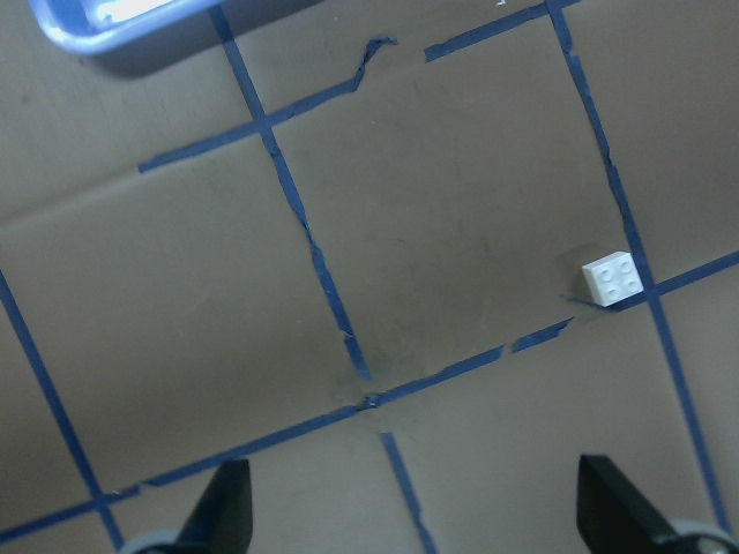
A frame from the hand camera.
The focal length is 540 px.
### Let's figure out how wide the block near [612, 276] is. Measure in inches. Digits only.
1.4

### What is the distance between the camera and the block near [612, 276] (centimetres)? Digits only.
40.8

